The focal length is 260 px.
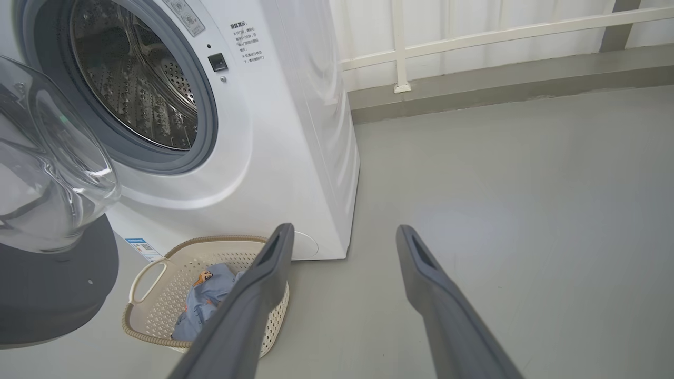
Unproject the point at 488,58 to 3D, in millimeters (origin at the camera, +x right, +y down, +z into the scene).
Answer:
(648, -554, 1081)

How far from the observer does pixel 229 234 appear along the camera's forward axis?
57.6cm

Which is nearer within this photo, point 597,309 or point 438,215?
point 597,309

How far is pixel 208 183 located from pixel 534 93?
112.5cm

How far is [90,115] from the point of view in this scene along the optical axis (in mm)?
469

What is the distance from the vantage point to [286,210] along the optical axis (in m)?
0.49

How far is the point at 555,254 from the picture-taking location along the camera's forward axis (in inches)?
19.14

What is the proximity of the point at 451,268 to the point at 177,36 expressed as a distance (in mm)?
601

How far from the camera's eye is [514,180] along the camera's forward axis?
66.0 cm

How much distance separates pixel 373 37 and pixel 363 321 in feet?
3.33

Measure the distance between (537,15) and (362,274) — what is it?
3.613 feet

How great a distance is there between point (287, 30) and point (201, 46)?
117mm

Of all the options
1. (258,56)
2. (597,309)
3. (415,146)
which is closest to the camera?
(258,56)

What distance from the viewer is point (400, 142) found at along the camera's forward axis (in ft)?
3.08

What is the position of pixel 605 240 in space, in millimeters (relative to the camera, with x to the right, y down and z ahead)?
(521, 101, 479)

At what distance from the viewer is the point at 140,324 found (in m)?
0.47

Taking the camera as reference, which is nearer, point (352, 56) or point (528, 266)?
point (528, 266)

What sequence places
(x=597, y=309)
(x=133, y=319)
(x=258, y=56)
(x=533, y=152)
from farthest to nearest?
(x=533, y=152), (x=133, y=319), (x=597, y=309), (x=258, y=56)

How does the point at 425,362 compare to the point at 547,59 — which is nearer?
the point at 425,362

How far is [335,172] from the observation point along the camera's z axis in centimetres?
53.1

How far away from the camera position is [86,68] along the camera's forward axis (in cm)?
46.9

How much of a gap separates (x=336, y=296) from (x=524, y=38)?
110.6 centimetres

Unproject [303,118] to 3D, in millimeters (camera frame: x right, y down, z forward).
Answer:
(-49, -103, 383)
